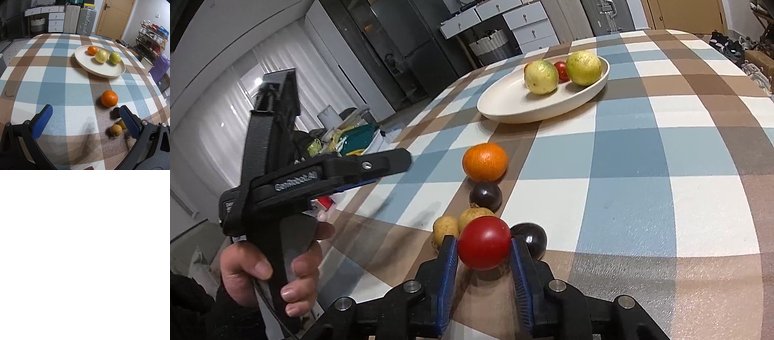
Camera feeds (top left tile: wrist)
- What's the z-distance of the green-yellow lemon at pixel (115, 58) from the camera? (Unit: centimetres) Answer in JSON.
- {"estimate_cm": 27.6}
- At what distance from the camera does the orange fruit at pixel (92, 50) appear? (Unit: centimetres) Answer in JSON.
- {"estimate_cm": 29.6}
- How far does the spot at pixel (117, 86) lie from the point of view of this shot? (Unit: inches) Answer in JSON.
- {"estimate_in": 9.5}
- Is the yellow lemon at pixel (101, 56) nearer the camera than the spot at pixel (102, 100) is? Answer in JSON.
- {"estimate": false}
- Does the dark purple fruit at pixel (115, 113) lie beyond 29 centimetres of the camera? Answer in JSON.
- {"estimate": false}
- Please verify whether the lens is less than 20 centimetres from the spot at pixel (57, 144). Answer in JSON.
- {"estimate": true}
